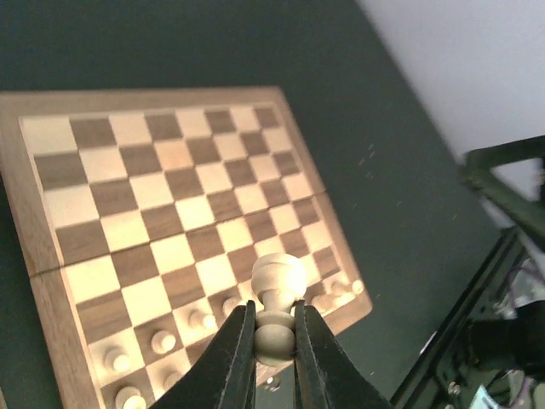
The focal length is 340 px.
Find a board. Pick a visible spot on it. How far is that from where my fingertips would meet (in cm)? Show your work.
Where the fingertips would meet: at (275, 322), depth ≈ 9.6 cm
Board: at (150, 204), depth ≈ 28.2 cm
Forward = object depth - fingertip depth = 28.2 - 9.6 = 18.6 cm
Right of the fingertips ≈ -10.5 cm
Down from the fingertips ≈ -3.5 cm
Straight-line distance = sqrt(forward^2 + right^2 + down^2) = sqrt(18.6^2 + (-10.5)^2 + (-3.5)^2) = 21.6 cm
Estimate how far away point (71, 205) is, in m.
0.251
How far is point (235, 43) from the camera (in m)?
0.434
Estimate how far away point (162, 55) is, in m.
0.369
